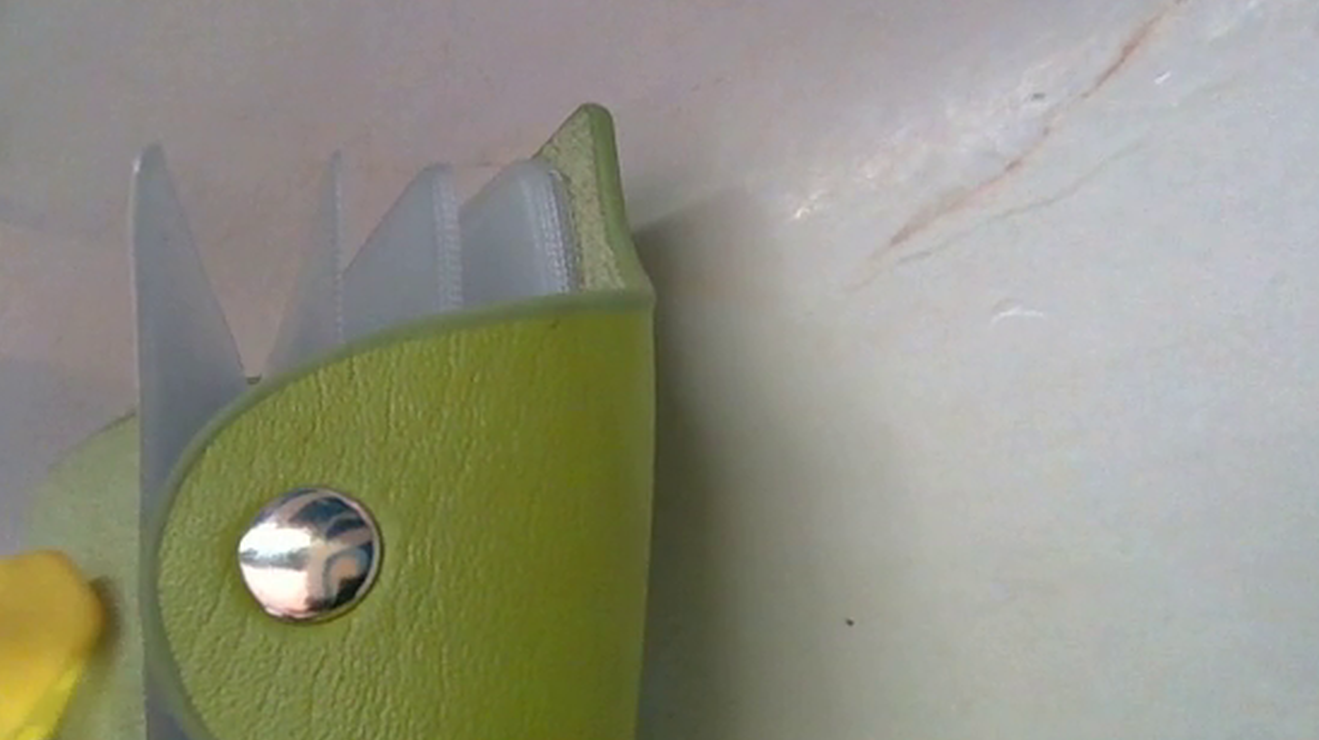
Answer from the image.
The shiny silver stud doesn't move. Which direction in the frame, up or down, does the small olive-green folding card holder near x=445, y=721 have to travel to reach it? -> up
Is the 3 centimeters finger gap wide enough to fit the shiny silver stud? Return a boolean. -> true
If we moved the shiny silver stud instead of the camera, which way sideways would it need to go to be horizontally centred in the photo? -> right
